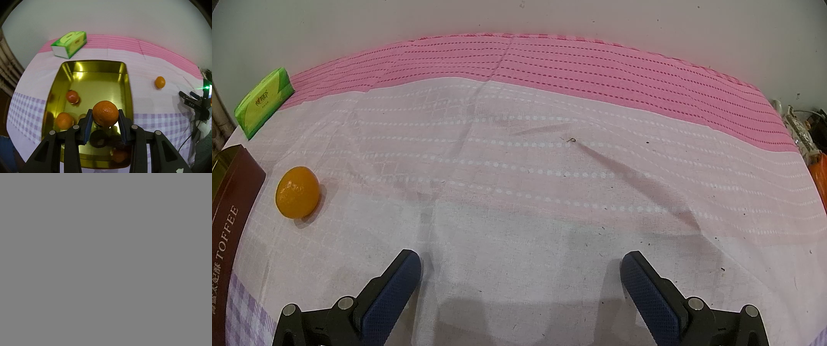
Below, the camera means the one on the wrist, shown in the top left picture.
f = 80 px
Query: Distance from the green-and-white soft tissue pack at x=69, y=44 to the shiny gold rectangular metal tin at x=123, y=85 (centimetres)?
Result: That's roughly 22.7cm.
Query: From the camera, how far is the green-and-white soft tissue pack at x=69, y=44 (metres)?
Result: Somewhere near 0.235m.
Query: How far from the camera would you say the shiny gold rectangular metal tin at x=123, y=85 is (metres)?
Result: 0.219m from the camera.
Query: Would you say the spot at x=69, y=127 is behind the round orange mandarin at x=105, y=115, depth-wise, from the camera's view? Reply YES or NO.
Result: YES.
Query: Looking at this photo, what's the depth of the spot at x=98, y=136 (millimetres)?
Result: Around 134mm.
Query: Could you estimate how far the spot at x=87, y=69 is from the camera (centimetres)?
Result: 22.9cm from the camera.
